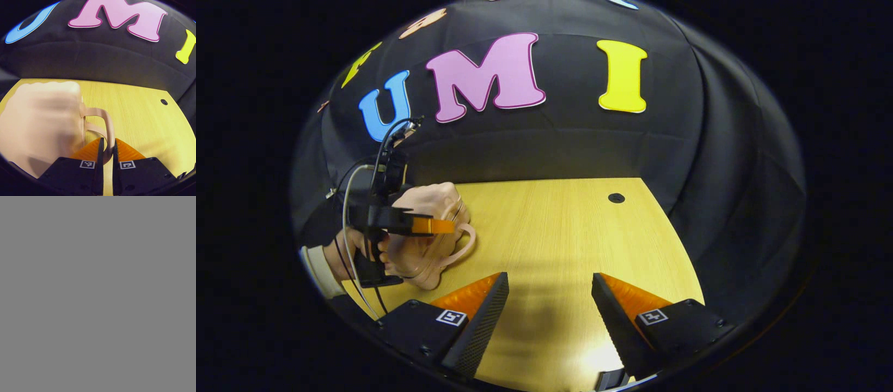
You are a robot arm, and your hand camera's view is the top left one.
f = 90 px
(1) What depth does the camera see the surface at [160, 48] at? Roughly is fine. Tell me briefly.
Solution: Close to 27 centimetres.
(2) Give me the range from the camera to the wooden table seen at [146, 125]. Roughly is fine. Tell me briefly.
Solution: Roughly 33 centimetres.
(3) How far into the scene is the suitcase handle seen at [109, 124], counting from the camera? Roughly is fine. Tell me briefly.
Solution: That's 13 centimetres.
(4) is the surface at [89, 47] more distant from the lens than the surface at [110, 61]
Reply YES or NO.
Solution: NO
